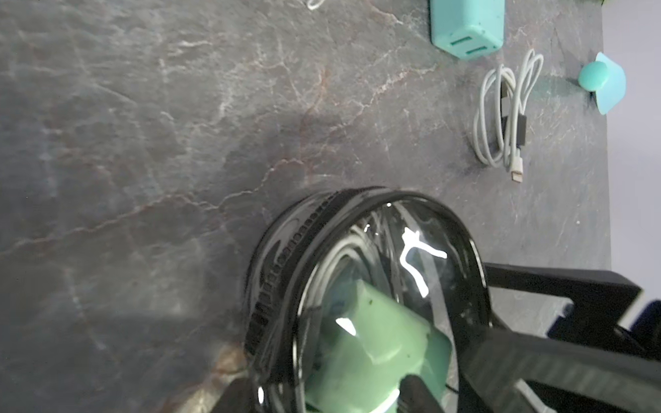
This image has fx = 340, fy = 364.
Is the point at (260, 390) at less than 0.18 m from the camera? Answer yes or no.
=> Yes
Let me know the depth of the point at (605, 11). In metres, please. Digits only.
=> 0.527
For my depth test, please say which of the point at (443, 104) and the point at (305, 169) is the farther object.
=> point at (443, 104)
Figure out the depth difference between the point at (609, 234) and the closer point at (221, 391)
In metres, please. Digits only.
=> 0.411
Report the depth value at the point at (595, 134). In metres, please. Digits only.
=> 0.461
How long would a straight line from the point at (609, 234) to the point at (595, 134) be? In metres, please. Digits only.
=> 0.154
